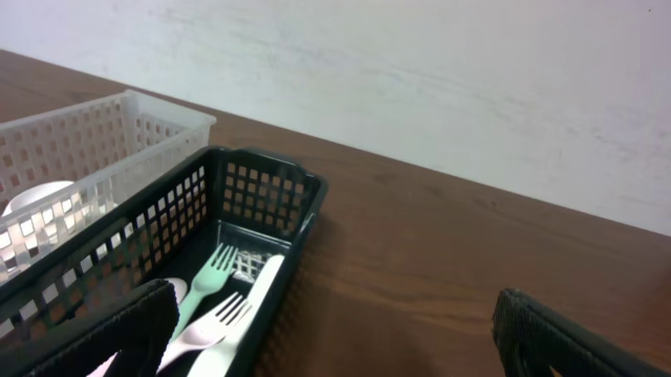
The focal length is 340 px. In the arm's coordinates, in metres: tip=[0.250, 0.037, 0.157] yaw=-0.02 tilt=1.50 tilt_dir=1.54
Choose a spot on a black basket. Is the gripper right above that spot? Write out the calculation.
Black basket: at (262, 199)
Where the gripper would land: below the picture
Offset right in the picture ≈ -0.057 m
Offset up in the picture ≈ 0.233 m
Picture right, in the arm's axes = (cos(yaw), sin(yaw)) = (cos(-0.02), sin(-0.02)) = (1.000, -0.020)
Picture up, in the arm's axes = (-sin(yaw), cos(yaw)) = (0.020, 1.000)
Move = offset right * picture right + offset up * picture up = -0.057 * (1.000, -0.020) + 0.233 * (0.020, 1.000) = (-0.052, 0.234) m
Goal = tip + move = (0.250, 0.037) + (-0.052, 0.234) = (0.198, 0.271) m
Length of the move = sqrt((-0.052)^2 + 0.234^2) = 0.240 m
Lined up (within 0.02 m)? 0.240 >= 0.02, so no
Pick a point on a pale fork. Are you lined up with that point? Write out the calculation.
Pale fork: at (215, 319)
Where the gripper would land: below the picture
Offset right in the picture ≈ -0.068 m
Offset up in the picture ≈ 0.112 m
Picture right, in the arm's axes = (cos(yaw), sin(yaw)) = (cos(-0.02), sin(-0.02)) = (1.000, -0.020)
Picture up, in the arm's axes = (-sin(yaw), cos(yaw)) = (0.020, 1.000)
Move = offset right * picture right + offset up * picture up = -0.068 * (1.000, -0.020) + 0.112 * (0.020, 1.000) = (-0.066, 0.113) m
Goal = tip + move = (0.250, 0.037) + (-0.066, 0.113) = (0.184, 0.150) m
Length of the move = sqrt((-0.066)^2 + 0.113^2) = 0.131 m
Lined up (within 0.02 m)? 0.131 >= 0.02, so no
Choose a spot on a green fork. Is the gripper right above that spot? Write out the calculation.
Green fork: at (204, 278)
Where the gripper would land: below the picture
Offset right in the picture ≈ -0.089 m
Offset up in the picture ≈ 0.149 m
Picture right, in the arm's axes = (cos(yaw), sin(yaw)) = (cos(-0.02), sin(-0.02)) = (1.000, -0.020)
Picture up, in the arm's axes = (-sin(yaw), cos(yaw)) = (0.020, 1.000)
Move = offset right * picture right + offset up * picture up = -0.089 * (1.000, -0.020) + 0.149 * (0.020, 1.000) = (-0.086, 0.151) m
Goal = tip + move = (0.250, 0.037) + (-0.086, 0.151) = (0.164, 0.188) m
Length of the move = sqrt((-0.086)^2 + 0.151^2) = 0.174 m
Lined up (within 0.02 m)? 0.174 >= 0.02, so no
